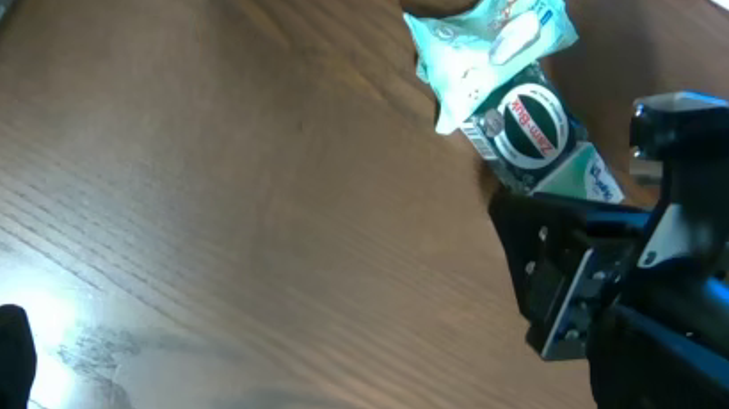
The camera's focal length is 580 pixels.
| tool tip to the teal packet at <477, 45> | 11 inches |
